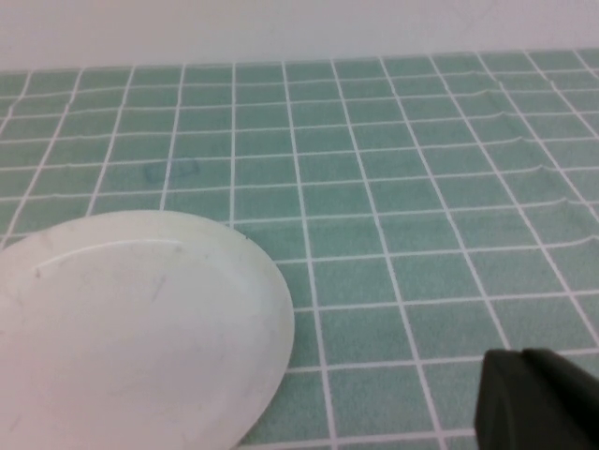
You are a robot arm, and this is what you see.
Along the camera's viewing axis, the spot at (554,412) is 8.6 centimeters out.
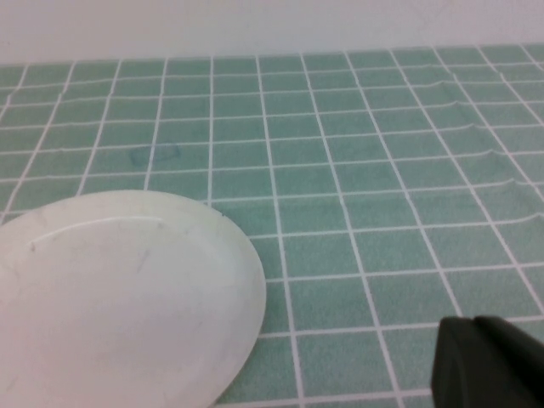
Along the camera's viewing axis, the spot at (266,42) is 53.4 centimeters out.
